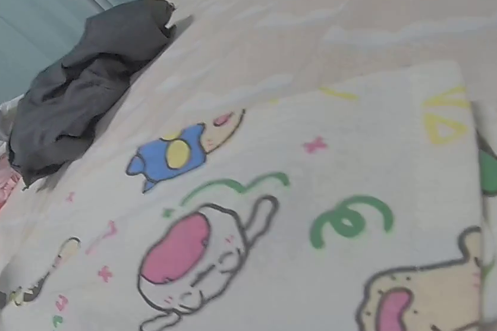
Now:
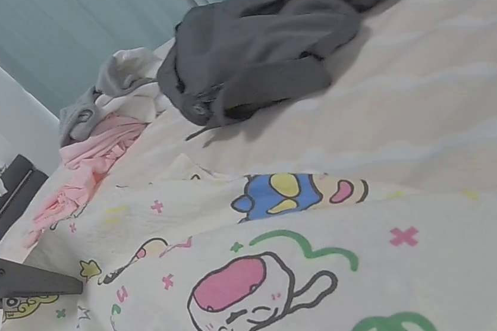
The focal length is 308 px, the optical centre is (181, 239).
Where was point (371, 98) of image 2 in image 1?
[92, 164]
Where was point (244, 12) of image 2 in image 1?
[42, 98]
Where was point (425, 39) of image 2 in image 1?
[140, 105]
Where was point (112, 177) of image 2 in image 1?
[5, 207]
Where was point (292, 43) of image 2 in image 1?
[53, 130]
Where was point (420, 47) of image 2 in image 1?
[133, 114]
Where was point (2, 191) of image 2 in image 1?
out of view
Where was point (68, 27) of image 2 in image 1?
out of view
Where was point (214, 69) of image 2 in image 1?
[21, 148]
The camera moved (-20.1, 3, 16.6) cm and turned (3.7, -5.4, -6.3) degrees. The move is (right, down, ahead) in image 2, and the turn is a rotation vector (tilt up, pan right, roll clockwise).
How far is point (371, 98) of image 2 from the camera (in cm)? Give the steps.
Match in image 1: (92, 164)
Lens distortion: too large to triangulate
Depth ≈ 19.1 cm
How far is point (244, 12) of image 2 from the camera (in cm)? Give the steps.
Match in image 1: (42, 98)
Lens distortion: too large to triangulate
Depth ≈ 26.5 cm
